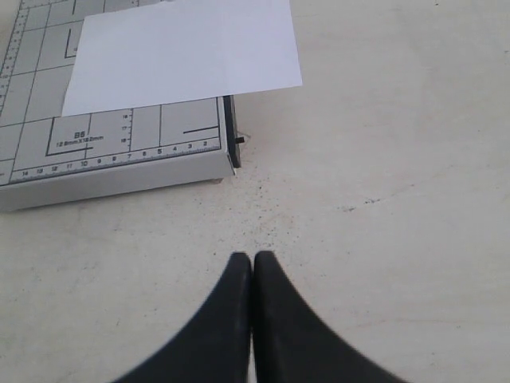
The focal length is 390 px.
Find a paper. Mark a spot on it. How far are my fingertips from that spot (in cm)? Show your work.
Where the fingertips would meet: at (252, 280), depth ≈ 12.0 cm
Paper: at (178, 51), depth ≈ 29.2 cm
Ahead = object depth - fingertip depth = 29.2 - 12.0 = 17.2 cm
Right of the fingertips ≈ -5.6 cm
Down from the fingertips ≈ -12.4 cm
Straight-line distance = √(ahead² + right² + down²) = √(17.2² + (-5.6)² + (-12.4)²) = 21.9 cm
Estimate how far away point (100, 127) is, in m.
0.266
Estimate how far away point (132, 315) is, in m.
0.238
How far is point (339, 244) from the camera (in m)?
0.240
